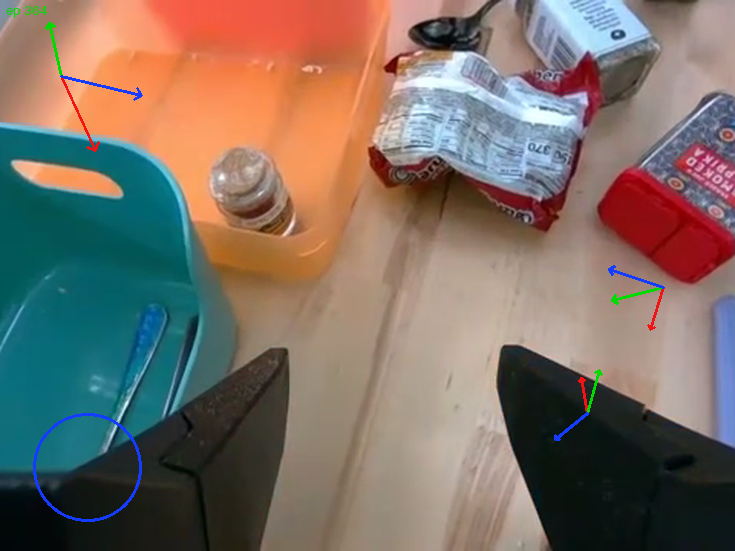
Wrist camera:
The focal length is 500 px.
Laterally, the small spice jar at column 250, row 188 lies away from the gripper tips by 6 centimeters left.
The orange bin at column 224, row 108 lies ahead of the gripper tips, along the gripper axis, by 29 centimeters.
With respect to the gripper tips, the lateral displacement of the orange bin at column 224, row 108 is 10 centimeters left.
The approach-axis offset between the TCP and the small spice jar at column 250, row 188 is 17 centimeters.
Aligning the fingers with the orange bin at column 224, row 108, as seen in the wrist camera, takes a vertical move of 5 centimeters up.
